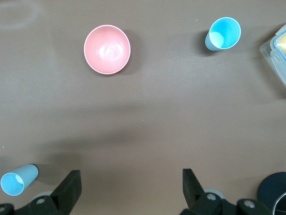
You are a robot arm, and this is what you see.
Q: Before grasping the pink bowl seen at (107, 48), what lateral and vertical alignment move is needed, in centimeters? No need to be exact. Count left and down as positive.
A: (9, -19)
